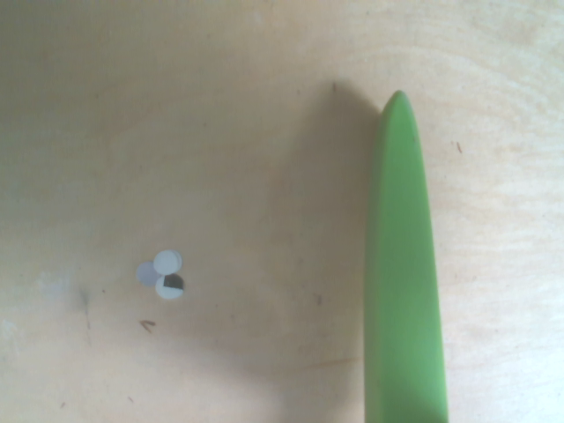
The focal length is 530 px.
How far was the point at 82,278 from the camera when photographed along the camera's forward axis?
0.568 ft

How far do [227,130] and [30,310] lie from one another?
0.09m

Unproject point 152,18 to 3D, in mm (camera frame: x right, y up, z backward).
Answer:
(-41, 59, -170)

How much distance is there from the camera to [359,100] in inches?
6.73

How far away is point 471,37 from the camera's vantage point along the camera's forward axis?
0.559 ft

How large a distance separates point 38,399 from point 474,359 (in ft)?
0.47

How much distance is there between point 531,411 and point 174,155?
0.470ft

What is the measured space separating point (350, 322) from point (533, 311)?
0.195ft

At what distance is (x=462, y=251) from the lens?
0.17 metres

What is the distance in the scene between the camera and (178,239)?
17.3cm

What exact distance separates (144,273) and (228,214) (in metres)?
0.03

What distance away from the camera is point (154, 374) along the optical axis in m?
0.17

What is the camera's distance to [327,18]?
0.17 m

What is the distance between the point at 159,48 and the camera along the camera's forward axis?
17.0 centimetres

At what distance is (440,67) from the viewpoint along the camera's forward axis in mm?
171

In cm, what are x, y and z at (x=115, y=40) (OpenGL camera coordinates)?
(-5.3, 5.2, -17.0)

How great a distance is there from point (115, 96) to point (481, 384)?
0.493 ft

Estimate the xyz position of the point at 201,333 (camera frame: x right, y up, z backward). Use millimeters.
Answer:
(-27, -41, -174)
